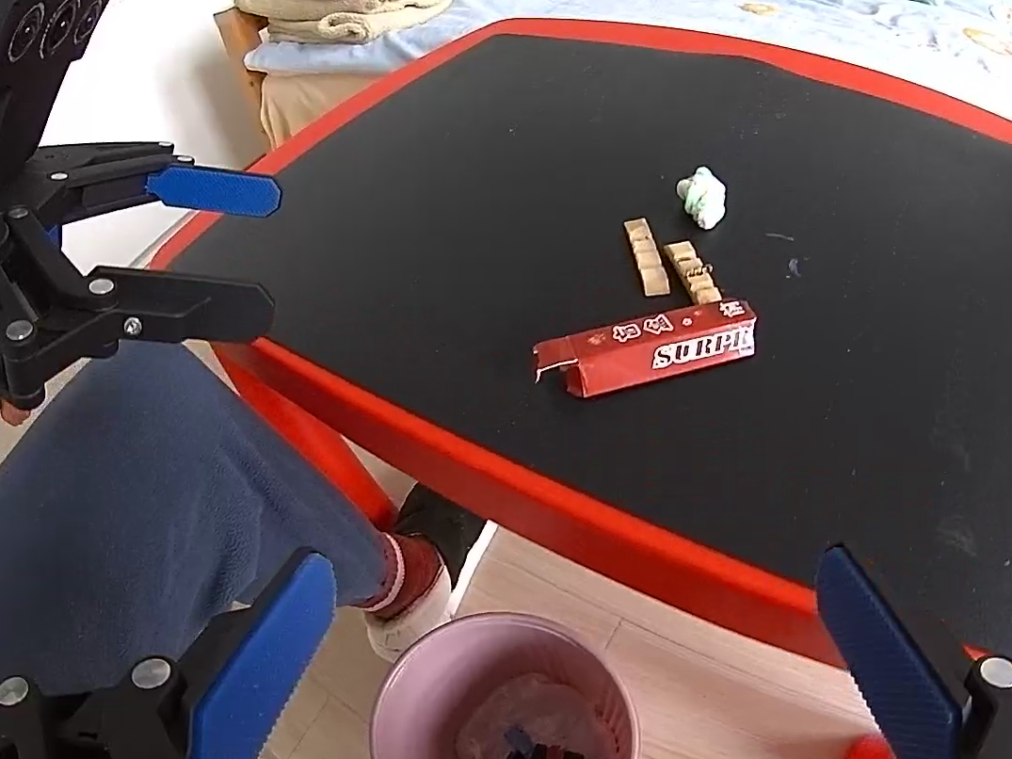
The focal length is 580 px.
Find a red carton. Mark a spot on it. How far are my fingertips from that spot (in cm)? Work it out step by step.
Where the fingertips would meet: pixel (575, 549), depth ≈ 12.9 cm
Red carton: pixel (694, 337), depth ≈ 23.3 cm
Forward = object depth − fingertip depth = 23.3 − 12.9 = 10.4 cm
Right of the fingertips ≈ 4.9 cm
Down from the fingertips ≈ -5.8 cm
Total distance = √(forward² + right² + down²) = √(10.4² + 4.9² + (-5.8)²) = 12.9 cm
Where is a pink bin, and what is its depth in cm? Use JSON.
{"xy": [442, 677], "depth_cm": 46.6}
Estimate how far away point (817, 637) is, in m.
0.179
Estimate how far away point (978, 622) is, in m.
0.155
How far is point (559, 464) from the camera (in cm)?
21.6
